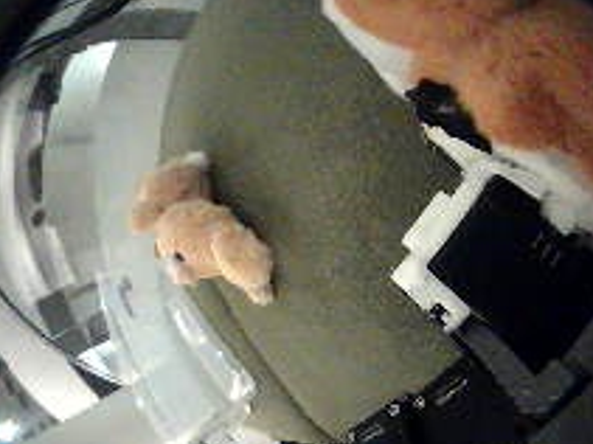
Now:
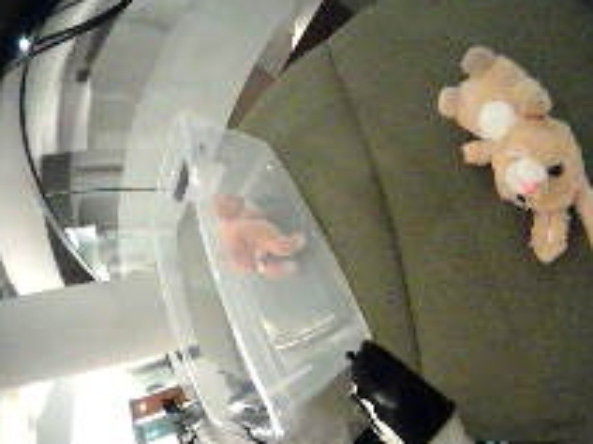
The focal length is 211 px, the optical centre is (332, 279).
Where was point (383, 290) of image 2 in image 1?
[241, 344]
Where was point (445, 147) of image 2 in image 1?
hidden
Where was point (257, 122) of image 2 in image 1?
hidden
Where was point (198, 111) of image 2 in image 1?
hidden
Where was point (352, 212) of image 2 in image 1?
[206, 295]
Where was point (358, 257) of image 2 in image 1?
[222, 324]
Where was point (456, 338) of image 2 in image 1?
[283, 370]
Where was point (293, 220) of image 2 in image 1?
[176, 318]
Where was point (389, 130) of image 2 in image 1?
hidden
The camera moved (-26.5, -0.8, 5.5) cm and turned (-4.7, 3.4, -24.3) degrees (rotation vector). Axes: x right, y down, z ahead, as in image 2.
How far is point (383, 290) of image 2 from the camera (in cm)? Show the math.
Match in image 1: (241, 344)
Lens distortion: too large to triangulate
Estimated depth ≈ 27.1 cm
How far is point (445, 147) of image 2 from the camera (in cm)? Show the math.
Match in image 1: hidden, so can't triangulate
Estimated depth ≈ 19.3 cm
